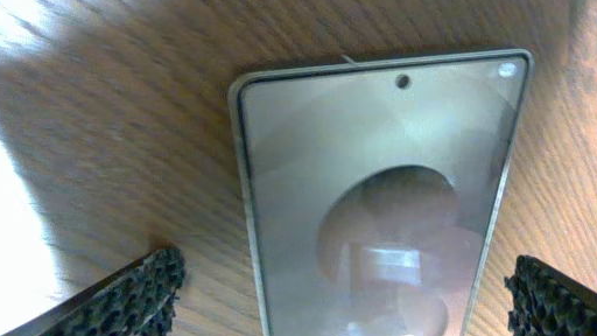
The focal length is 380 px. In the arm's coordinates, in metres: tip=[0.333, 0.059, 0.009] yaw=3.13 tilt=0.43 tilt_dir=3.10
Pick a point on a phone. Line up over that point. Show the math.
Phone: pixel (373, 138)
Where the gripper would land: (327, 241)
Error right in the image ≈ 0.013 m
Error up in the image ≈ 0.031 m
Image right, in the arm's axes = (cos(yaw), sin(yaw)) = (cos(3.13), sin(3.13)) = (-1.000, 0.012)
Image up, in the arm's axes = (-sin(yaw), cos(yaw)) = (-0.012, -1.000)
Move = error right · image right + error up · image up = 0.013 · (-1.000, 0.012) + 0.031 · (-0.012, -1.000) = (-0.013, -0.031) m
Goal = tip + move = (0.333, 0.059) + (-0.013, -0.031) = (0.320, 0.028) m
Distance to move = √((-0.013)² + (-0.031)²) = 0.034 m
Lined up before the move (within 0.02 m)? 0.034 ≥ 0.02, so no
